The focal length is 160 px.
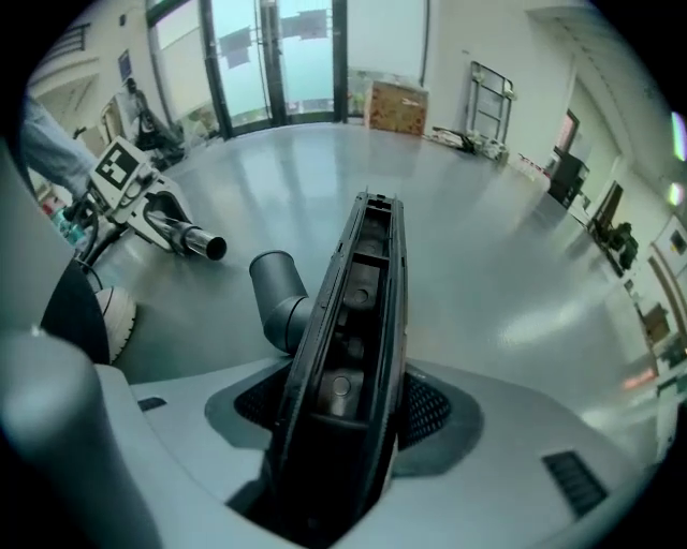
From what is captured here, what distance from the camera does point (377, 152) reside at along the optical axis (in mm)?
567

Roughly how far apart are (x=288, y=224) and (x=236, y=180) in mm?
337

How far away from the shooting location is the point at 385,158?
52.3 centimetres

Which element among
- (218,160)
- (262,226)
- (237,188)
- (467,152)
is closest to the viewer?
(262,226)

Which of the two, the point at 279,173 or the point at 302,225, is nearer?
the point at 302,225

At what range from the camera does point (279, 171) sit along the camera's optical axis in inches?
16.42

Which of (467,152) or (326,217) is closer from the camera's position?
(326,217)

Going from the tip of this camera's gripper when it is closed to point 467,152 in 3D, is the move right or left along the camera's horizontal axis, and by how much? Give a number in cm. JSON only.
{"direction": "right", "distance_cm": 111.0}

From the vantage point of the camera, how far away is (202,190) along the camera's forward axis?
38.6 cm

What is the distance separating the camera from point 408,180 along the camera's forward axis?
39.9 centimetres

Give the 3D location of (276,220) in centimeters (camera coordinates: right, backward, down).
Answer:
(-12.0, -26.9, -10.5)

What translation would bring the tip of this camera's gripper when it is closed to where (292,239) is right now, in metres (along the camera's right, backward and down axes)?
(-0.071, -0.133, -0.113)

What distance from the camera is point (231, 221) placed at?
271 mm

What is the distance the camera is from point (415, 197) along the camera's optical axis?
338 millimetres

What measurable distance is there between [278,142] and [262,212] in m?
0.879

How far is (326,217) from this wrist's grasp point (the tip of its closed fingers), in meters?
0.235

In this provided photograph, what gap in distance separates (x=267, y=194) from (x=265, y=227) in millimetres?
132

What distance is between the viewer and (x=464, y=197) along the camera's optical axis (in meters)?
0.371

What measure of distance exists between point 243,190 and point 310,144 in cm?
55.7

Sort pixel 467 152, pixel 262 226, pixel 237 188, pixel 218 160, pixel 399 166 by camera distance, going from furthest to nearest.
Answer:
pixel 467 152 > pixel 218 160 > pixel 399 166 > pixel 237 188 > pixel 262 226

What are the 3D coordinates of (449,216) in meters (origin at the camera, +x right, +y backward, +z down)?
(0.234, -0.305, -0.138)

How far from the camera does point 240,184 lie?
371 millimetres

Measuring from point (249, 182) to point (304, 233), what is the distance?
30.5 centimetres

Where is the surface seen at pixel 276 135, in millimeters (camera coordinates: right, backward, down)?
(-532, -986, -1147)

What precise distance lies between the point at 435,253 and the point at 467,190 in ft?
1.308
